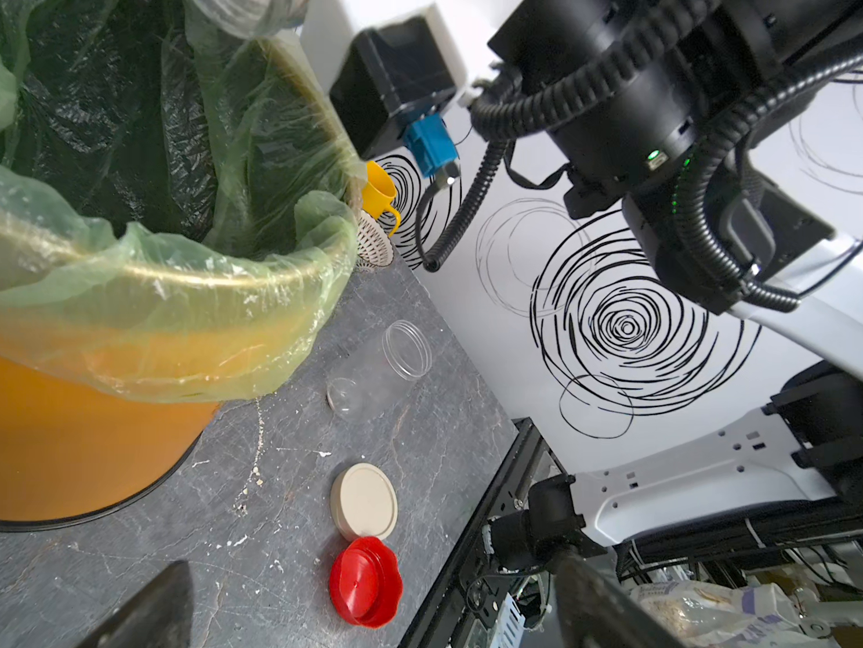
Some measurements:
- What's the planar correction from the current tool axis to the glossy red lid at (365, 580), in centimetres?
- Left by 1.0 cm, down by 28.5 cm.
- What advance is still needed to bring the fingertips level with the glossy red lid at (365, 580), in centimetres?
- 19.2 cm.
